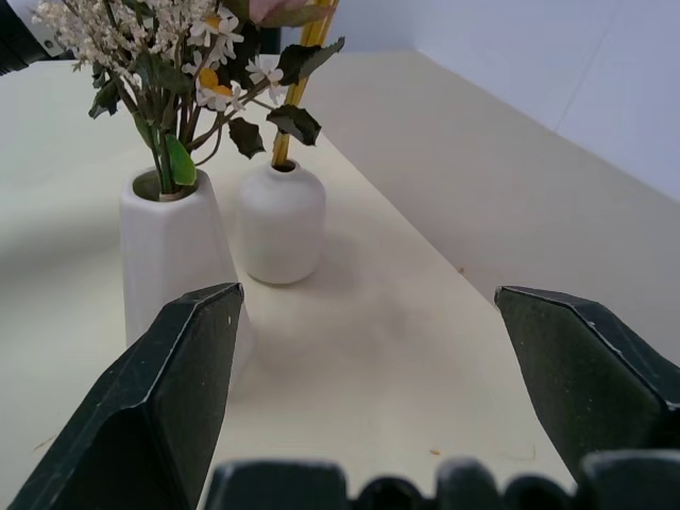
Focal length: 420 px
[request] which is nearer, the short rounded white vase @ (278, 222) or the spot at (663, 176)
[reply] The short rounded white vase @ (278, 222).
[request] Estimate the real-world distance between the spot at (122, 43) and the short rounded white vase @ (278, 222).
[reply] About 6.6 inches.
[request] Which is nearer to the camera, would you say: the spot at (122, 43) or the spot at (208, 426)?
[reply] The spot at (208, 426).
[request] Please report the distance between the lens and the spot at (316, 220).
[reply] About 13.2 inches.
[request] Estimate depth: the spot at (298, 332).
[reply] About 12.8 inches.
[request] How far into the scene is the spot at (580, 320), counting from the camera?
[reply] About 2.8 inches.
[request] What's the depth to the spot at (70, 22)?
[reply] About 6.6 inches.
